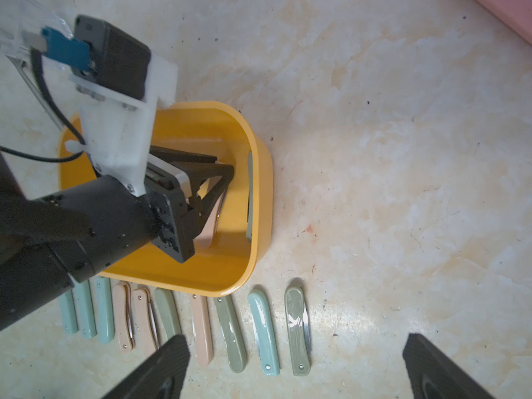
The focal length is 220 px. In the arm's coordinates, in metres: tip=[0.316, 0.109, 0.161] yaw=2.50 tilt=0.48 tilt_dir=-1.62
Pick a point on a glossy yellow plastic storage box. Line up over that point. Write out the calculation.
Glossy yellow plastic storage box: pixel (228, 143)
Where the gripper would land: (339, 248)
Error right in the image: about -0.127 m
Error up in the image: about 0.106 m
Image right, in the arm's axes = (cos(yaw), sin(yaw)) = (cos(2.50), sin(2.50)) = (-0.801, 0.598)
Image up, in the arm's axes = (-sin(yaw), cos(yaw)) = (-0.598, -0.801)
Move = error right * image right + error up * image up = -0.127 * (-0.801, 0.598) + 0.106 * (-0.598, -0.801) = (0.038, -0.161) m
Goal = tip + move = (0.316, 0.109) + (0.038, -0.161) = (0.354, -0.052) m
Distance to move = sqrt(0.038^2 + (-0.161)^2) = 0.165 m
Lined up already (within 0.02 m)? 0.165 >= 0.02, so no
